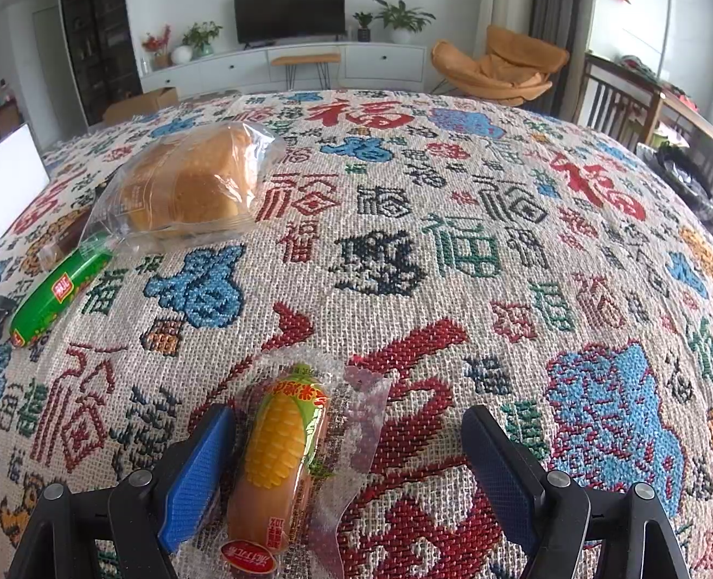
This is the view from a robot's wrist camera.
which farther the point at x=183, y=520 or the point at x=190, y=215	the point at x=190, y=215
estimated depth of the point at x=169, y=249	0.178 m
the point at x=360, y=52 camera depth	2.043 m
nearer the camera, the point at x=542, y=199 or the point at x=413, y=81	the point at x=542, y=199
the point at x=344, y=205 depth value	0.203 m
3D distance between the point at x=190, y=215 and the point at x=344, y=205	0.092 m
